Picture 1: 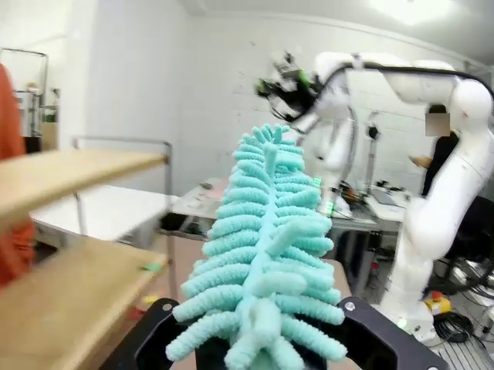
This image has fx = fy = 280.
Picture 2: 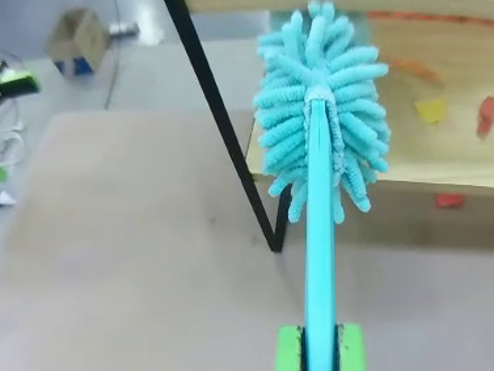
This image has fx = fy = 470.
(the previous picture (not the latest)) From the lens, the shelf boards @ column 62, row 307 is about 0.29 m away.
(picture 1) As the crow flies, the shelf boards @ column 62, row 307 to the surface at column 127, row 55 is 2.20 m.
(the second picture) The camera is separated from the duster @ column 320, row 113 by 0.19 m.
